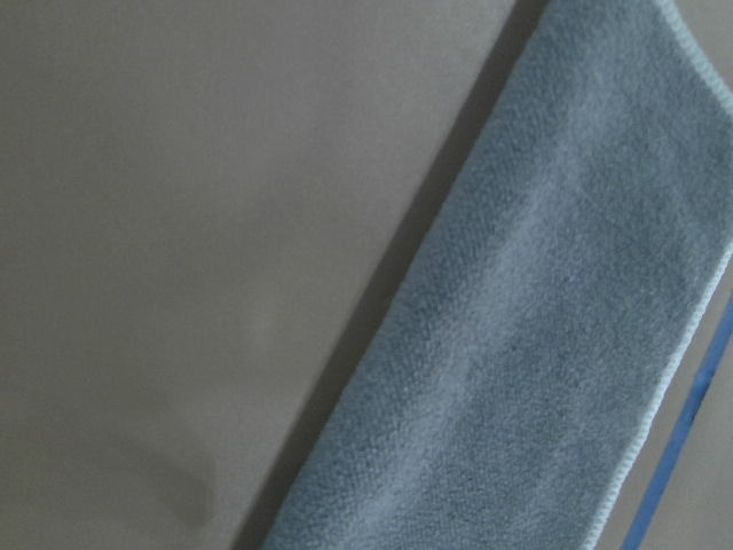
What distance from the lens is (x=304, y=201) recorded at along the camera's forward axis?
0.14m

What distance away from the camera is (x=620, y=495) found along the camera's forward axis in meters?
0.22

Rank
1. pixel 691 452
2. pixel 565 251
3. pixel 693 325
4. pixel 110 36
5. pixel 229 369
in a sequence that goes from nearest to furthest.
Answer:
pixel 110 36 < pixel 229 369 < pixel 565 251 < pixel 693 325 < pixel 691 452

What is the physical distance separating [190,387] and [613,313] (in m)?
0.14

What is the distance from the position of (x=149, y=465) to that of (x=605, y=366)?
0.469ft

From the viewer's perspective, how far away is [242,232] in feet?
0.45

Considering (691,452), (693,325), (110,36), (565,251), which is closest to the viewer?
(110,36)

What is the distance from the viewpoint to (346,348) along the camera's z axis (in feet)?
0.50

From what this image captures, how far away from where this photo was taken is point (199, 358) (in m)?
0.14

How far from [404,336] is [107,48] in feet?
0.33

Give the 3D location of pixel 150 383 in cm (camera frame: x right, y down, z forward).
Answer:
(-6.4, 2.6, 13.4)

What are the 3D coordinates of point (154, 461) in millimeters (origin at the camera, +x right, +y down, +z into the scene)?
(-64, 45, 137)

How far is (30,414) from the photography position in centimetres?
12.4

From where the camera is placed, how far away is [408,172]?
0.15 metres

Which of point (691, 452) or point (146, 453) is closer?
point (146, 453)

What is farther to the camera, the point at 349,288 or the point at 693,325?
the point at 693,325

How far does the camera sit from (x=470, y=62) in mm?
157

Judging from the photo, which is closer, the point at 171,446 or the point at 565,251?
the point at 171,446

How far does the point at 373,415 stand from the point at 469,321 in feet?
0.13

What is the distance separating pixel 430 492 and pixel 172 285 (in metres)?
0.10

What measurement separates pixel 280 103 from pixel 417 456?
0.10 meters

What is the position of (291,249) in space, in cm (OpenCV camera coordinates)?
(-3.2, -0.7, 14.4)

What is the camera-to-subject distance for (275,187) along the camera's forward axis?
14.0 cm
